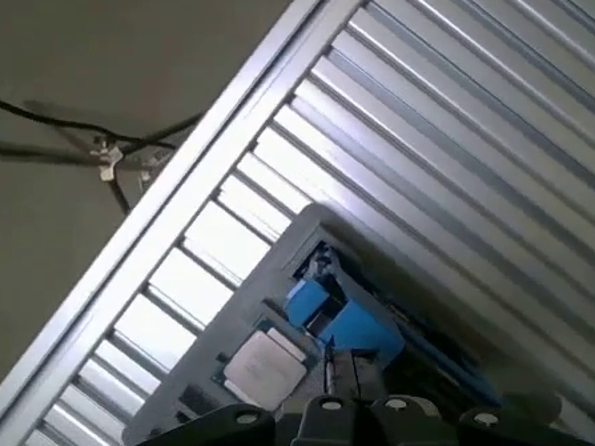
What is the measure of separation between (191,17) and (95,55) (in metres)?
0.227

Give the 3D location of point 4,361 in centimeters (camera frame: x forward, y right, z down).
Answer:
(120.4, -66.5, 31.4)

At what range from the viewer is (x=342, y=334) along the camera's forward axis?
0.189 metres

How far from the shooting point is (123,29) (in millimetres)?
1140

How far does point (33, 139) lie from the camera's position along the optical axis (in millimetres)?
1165

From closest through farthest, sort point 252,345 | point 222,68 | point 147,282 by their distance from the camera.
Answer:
point 252,345 < point 147,282 < point 222,68

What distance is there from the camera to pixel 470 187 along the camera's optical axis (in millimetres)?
340

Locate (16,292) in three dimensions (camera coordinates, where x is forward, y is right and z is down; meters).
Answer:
(1.190, -0.632, 0.156)

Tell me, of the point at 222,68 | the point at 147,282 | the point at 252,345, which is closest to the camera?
the point at 252,345

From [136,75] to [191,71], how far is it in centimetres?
12.1

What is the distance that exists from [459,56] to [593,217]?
0.454 feet

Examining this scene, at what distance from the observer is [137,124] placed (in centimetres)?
114.6

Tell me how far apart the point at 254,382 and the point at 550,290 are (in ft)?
0.666

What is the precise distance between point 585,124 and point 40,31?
1.169 m

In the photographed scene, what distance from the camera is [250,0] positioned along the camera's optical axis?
44.22 inches

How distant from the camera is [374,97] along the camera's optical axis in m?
0.340

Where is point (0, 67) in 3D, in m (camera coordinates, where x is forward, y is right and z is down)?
(1.156, -0.658, -0.346)

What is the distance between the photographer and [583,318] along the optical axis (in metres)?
0.342

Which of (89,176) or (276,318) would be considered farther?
(89,176)

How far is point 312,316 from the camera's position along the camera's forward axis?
188 mm

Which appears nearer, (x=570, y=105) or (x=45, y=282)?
(x=570, y=105)

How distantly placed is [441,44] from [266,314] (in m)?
0.209

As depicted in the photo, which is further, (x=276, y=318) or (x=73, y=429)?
(x=73, y=429)
